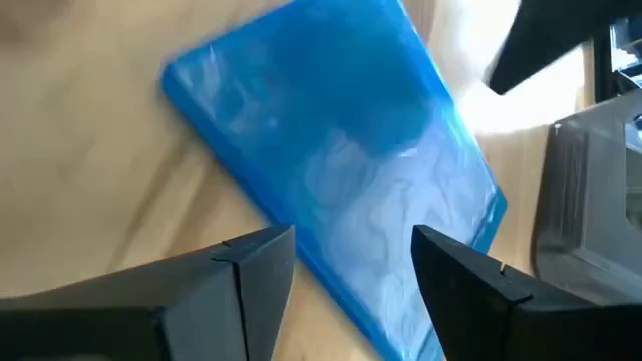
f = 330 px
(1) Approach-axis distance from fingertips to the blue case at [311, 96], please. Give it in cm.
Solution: 5.4 cm.
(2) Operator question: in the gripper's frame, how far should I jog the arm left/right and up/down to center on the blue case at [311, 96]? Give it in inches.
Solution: 0.7 in to the left, then 1.6 in up.
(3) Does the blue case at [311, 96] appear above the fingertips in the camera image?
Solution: Yes.
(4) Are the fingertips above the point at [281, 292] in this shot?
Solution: Yes.
